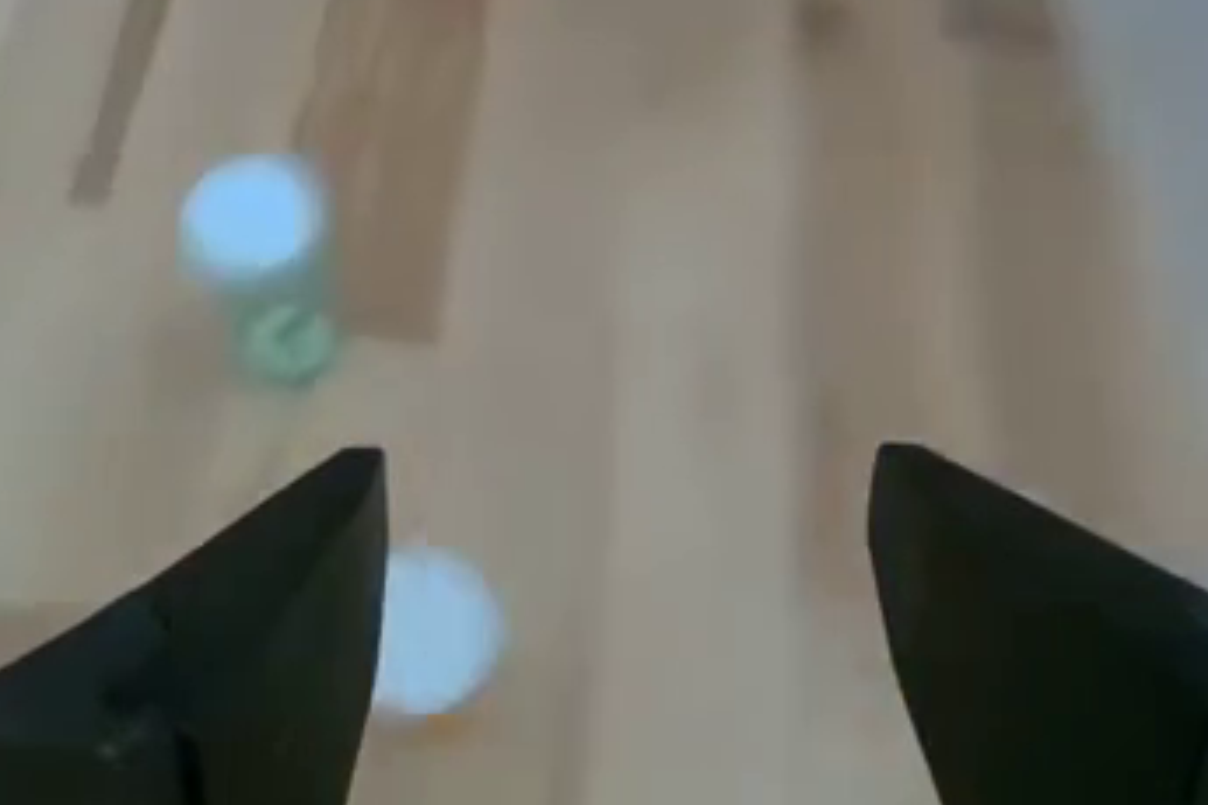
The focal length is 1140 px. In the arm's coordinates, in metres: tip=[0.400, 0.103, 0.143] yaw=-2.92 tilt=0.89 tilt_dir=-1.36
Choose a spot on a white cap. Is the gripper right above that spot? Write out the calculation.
White cap: at (253, 215)
Going straight down, the gripper lands at: (525, 736)
Offset right in the picture ≈ -0.054 m
Offset up in the picture ≈ 0.083 m
Picture right, in the arm's axes = (cos(yaw), sin(yaw)) = (cos(-2.92), sin(-2.92)) = (-0.976, -0.220)
Picture up, in the arm's axes = (-sin(yaw), cos(yaw)) = (0.220, -0.976)
Move = offset right × picture right + offset up × picture up = -0.054 × (-0.976, -0.220) + 0.083 × (0.220, -0.976) = (0.071, -0.069) m
Goal = tip + move = (0.400, 0.103) + (0.071, -0.069) = (0.471, 0.034) m
Length of the move = √(0.071² + (-0.069)²) = 0.099 m
Lined up (within 0.02 m)? 0.099 ≥ 0.02, so no
